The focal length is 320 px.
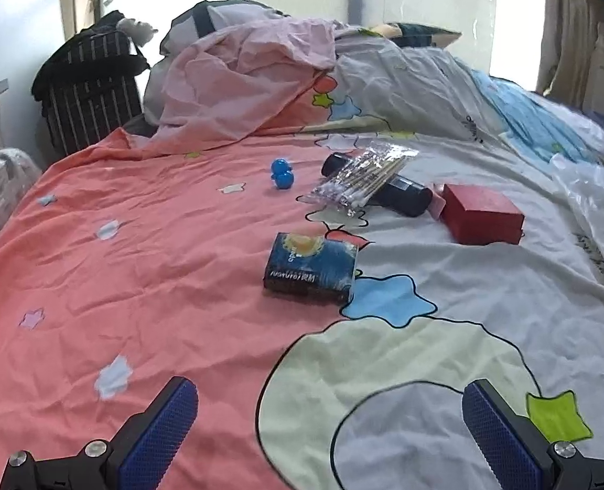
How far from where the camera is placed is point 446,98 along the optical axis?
0.537 meters

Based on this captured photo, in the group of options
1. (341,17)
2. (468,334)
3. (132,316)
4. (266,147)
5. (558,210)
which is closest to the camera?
(468,334)

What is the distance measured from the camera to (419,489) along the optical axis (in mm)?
118

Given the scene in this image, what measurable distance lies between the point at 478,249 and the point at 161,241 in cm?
29.8

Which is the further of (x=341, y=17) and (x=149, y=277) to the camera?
(x=341, y=17)

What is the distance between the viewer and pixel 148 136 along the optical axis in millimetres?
609

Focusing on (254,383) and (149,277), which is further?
(149,277)

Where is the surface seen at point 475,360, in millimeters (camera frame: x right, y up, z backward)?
(113, -73, -178)

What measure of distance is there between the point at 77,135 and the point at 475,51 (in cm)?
168.3

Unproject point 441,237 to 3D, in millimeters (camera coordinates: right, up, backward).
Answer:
(131, 9, -286)

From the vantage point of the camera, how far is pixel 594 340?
0.175 meters

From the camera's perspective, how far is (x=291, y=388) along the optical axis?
0.174 meters

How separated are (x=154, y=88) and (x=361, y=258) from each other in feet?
2.185

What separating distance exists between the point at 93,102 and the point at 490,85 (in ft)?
3.468

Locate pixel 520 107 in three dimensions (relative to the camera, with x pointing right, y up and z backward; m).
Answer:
(0.521, 0.364, -0.612)

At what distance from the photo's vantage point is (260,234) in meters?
0.293

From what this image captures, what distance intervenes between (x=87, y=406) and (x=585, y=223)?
0.506 metres

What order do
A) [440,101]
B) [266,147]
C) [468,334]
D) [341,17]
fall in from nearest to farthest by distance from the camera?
[468,334], [266,147], [440,101], [341,17]

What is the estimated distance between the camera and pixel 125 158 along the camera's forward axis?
0.510m

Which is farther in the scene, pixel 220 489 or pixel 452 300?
pixel 452 300

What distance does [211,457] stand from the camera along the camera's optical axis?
139 mm

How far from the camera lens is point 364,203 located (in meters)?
0.311

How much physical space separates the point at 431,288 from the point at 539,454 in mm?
189
